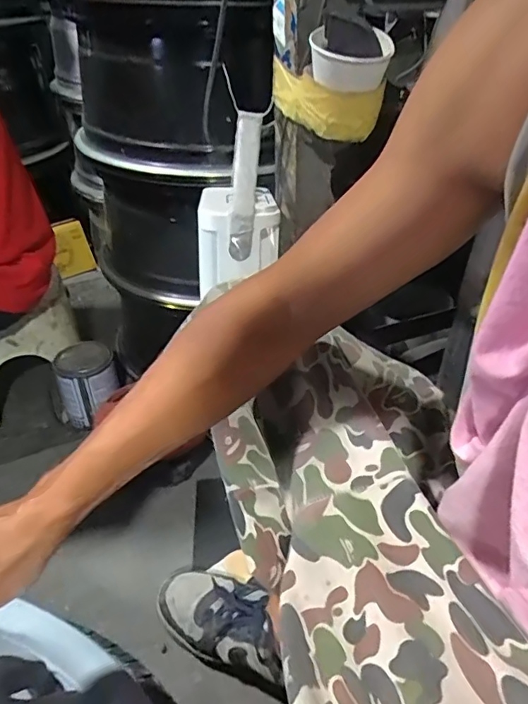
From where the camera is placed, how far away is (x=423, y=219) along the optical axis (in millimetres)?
296

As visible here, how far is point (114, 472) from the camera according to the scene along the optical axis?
0.39 meters

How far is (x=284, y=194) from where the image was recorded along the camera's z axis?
2.144ft

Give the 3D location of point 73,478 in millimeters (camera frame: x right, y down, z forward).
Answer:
(-140, 93, 377)

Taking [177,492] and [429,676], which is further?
[177,492]

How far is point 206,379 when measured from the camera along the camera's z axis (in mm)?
399

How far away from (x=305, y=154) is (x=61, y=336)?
611 millimetres

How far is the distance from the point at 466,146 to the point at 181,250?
0.69 metres

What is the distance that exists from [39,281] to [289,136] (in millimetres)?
489

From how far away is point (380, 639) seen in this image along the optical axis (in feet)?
1.02

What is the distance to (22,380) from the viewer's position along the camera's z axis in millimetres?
1074

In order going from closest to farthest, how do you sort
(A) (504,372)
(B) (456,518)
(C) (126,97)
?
(A) (504,372) < (B) (456,518) < (C) (126,97)

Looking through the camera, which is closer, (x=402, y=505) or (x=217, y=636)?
(x=402, y=505)

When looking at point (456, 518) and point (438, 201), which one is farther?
point (456, 518)

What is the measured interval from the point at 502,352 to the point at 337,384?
21.9cm

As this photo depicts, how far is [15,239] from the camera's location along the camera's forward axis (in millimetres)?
811

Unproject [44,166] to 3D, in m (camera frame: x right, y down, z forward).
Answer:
(-0.606, -0.512, 1.412)

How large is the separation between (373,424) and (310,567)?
0.13 metres

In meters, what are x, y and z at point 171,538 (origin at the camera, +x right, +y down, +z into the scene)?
(-0.146, 0.296, 0.813)

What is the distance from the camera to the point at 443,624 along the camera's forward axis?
1.054ft

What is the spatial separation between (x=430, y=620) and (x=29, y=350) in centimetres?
84.4

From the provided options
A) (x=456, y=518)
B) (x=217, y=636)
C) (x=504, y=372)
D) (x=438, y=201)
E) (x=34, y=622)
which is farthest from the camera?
(x=217, y=636)

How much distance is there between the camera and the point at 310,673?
29.5 cm
